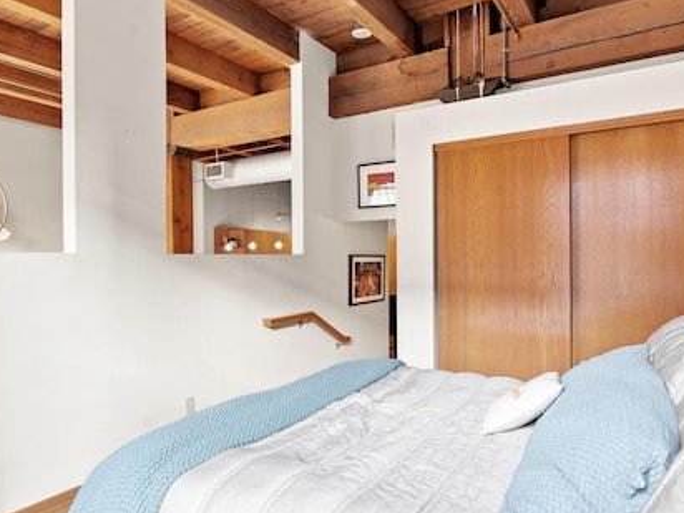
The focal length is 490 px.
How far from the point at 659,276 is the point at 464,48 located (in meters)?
2.20

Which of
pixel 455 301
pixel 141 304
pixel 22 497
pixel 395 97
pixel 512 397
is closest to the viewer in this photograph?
pixel 512 397

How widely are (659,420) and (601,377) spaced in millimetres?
392

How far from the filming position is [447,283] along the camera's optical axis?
3594 millimetres

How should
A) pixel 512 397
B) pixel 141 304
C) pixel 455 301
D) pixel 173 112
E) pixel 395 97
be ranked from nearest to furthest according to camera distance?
pixel 512 397, pixel 141 304, pixel 455 301, pixel 395 97, pixel 173 112

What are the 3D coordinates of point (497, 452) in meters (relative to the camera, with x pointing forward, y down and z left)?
(1.55, 0.62, -0.49)

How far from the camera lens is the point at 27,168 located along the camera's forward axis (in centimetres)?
471

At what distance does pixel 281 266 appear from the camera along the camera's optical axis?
3909mm

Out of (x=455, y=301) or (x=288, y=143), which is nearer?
(x=455, y=301)

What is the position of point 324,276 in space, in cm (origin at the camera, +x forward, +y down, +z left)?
(438, 18, 16)

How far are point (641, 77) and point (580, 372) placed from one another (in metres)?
2.17

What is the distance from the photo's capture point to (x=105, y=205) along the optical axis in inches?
105

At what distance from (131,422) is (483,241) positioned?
254 centimetres

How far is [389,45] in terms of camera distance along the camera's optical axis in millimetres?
3991

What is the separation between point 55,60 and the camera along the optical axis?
384 cm

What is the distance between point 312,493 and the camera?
1231mm

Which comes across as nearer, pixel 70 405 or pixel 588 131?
pixel 70 405

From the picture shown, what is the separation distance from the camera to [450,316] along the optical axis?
11.7 ft

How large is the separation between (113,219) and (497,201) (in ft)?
8.02

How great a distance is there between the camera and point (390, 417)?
6.23 ft

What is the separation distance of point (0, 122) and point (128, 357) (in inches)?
127

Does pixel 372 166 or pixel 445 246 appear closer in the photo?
pixel 445 246

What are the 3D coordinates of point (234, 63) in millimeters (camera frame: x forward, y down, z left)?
(4601, -1783, 1000)
